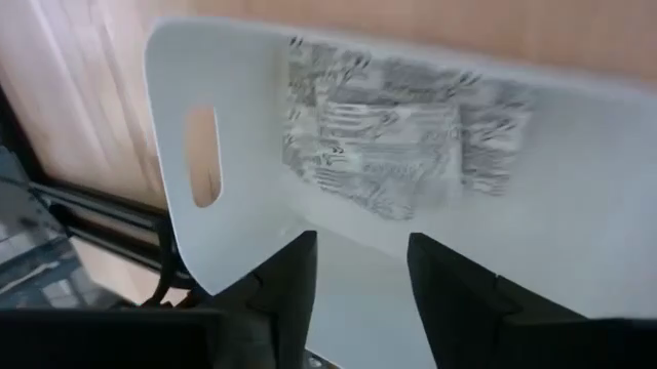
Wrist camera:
- fingertips to the silvery packet near 385,134, full move in tool frame pls
No need to be exact.
- 1 inch right, then 1 inch up, then 3 inches forward
